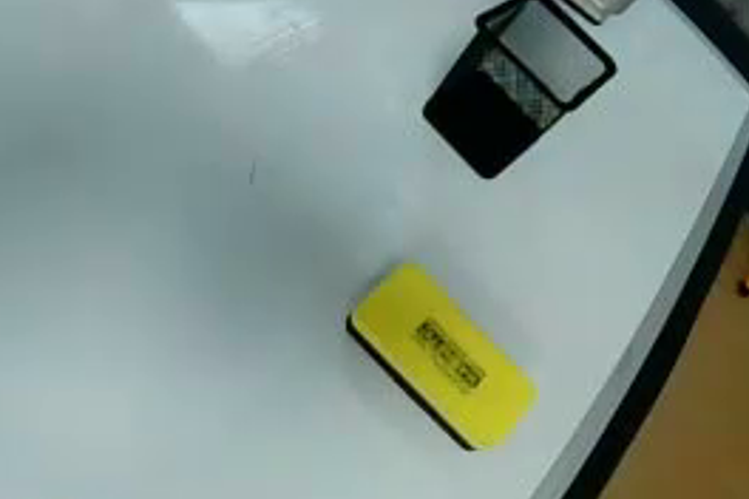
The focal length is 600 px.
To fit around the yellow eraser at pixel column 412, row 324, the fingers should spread 5.1 cm.
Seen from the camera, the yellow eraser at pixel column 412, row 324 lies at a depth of 32.4 cm.
